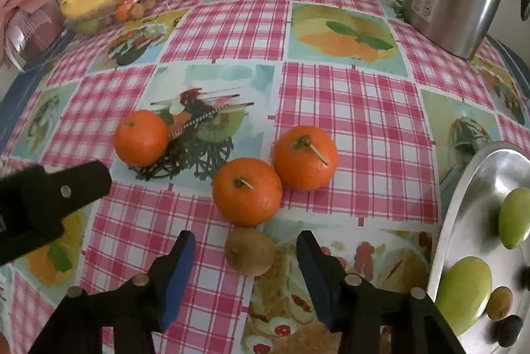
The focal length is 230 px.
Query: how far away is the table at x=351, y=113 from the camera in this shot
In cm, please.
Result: 15.1 cm
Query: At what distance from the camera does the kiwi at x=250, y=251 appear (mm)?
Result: 108 mm
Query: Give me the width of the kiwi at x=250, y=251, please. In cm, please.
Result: 2.5 cm
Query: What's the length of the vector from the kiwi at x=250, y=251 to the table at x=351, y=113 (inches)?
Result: 4.7 in
